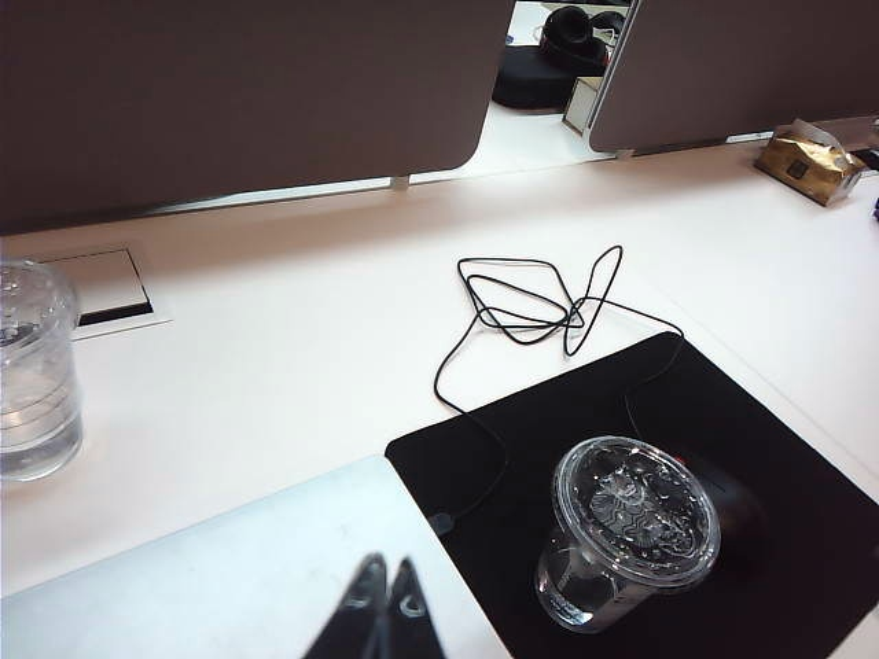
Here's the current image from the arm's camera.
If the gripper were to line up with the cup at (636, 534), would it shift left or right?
right
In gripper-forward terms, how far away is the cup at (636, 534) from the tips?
about 18.2 centimeters
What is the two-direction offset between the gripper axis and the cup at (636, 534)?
10.9 centimeters to the right and 18.5 centimeters down
